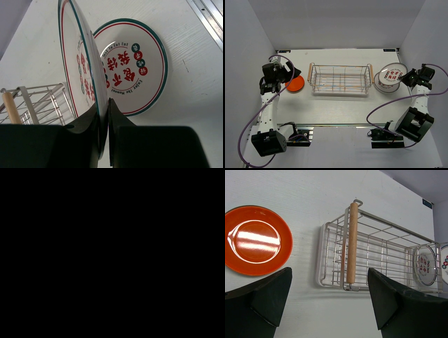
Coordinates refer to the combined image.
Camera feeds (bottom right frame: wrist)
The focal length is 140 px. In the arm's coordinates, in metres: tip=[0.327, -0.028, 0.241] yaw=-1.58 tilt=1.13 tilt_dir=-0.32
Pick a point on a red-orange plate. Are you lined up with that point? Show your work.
Red-orange plate: pixel (254, 240)
Going straight down, the gripper lands at: (283, 274)
Gap right in the image: about -0.070 m
Gap up in the image: about 0.075 m
Image right, in the arm's axes = (cos(yaw), sin(yaw)) = (cos(-1.58), sin(-1.58)) = (-0.009, -1.000)
Image up, in the arm's axes = (-sin(yaw), cos(yaw)) = (1.000, -0.009)
Move = gap right * image right + gap up * image up = -0.070 * (-0.009, -1.000) + 0.075 * (1.000, -0.009) = (0.076, 0.069) m
New position = tip + move = (0.327, -0.028) + (0.076, 0.069) = (0.403, 0.041) m
Length of the move = sqrt(0.076^2 + 0.069^2) = 0.103 m
Lined up (within 0.02 m)? 0.103 >= 0.02, so no
